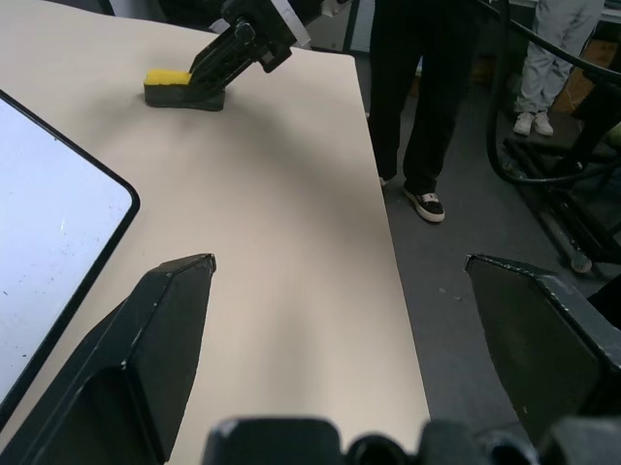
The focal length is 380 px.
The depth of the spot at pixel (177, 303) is 7.5 cm.
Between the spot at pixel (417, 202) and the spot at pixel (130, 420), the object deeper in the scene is the spot at pixel (417, 202).
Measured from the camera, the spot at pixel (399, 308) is 22.8 cm away.
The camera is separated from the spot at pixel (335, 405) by 17.9 cm.
